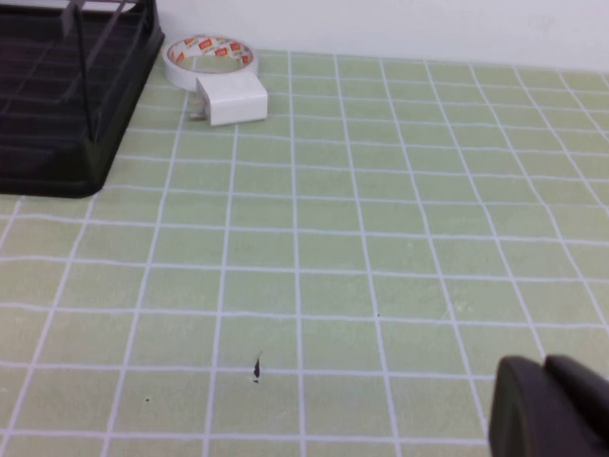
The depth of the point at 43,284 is 14.6 in.
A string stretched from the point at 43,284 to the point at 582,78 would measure 22.6 in.
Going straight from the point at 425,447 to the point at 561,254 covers 7.8 in.
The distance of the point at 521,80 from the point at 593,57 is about 3.8 in.
